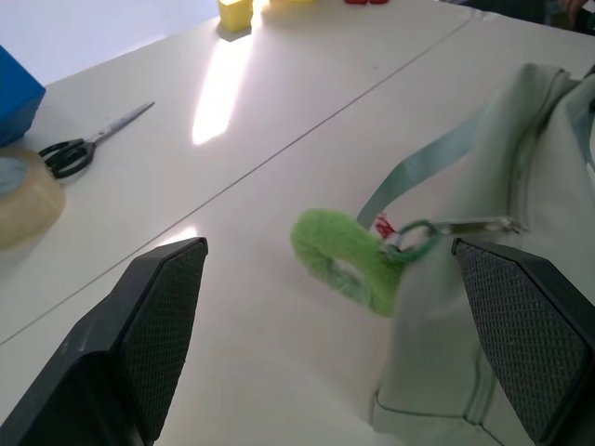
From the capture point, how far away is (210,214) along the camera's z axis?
366 millimetres

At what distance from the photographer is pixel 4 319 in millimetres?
299

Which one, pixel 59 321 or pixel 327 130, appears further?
pixel 327 130

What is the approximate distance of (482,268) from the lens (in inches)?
3.60

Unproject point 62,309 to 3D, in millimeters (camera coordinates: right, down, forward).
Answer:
(-196, 71, 302)

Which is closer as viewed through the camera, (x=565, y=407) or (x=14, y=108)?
(x=565, y=407)

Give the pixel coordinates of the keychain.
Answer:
[347,257]

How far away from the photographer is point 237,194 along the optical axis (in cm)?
38.1

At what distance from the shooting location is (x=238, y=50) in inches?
24.50

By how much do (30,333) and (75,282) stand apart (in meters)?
0.051

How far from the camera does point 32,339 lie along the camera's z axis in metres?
0.285

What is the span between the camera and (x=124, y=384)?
0.060 m

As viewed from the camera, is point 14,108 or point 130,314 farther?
point 14,108

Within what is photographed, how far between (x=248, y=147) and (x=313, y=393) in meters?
0.289

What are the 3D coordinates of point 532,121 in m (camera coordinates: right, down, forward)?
(0.129, -0.057, 0.201)

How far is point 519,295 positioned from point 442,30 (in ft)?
2.364

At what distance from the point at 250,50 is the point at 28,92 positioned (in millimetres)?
344

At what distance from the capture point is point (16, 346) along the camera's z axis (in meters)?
0.283
